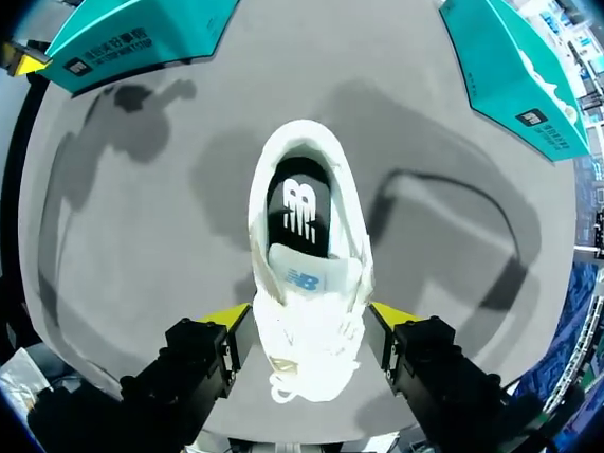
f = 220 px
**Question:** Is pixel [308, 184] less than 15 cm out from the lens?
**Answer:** No.

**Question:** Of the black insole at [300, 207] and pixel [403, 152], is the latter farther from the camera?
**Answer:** Yes.

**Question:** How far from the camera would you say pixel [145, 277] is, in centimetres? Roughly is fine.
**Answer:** Its depth is about 24 cm.

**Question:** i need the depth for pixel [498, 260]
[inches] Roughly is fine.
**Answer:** Depth: 10 in.

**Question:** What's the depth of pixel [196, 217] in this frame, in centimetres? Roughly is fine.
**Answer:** The camera is 24 cm from pixel [196, 217].

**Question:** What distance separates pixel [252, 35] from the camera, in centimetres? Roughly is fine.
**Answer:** Around 23 cm.

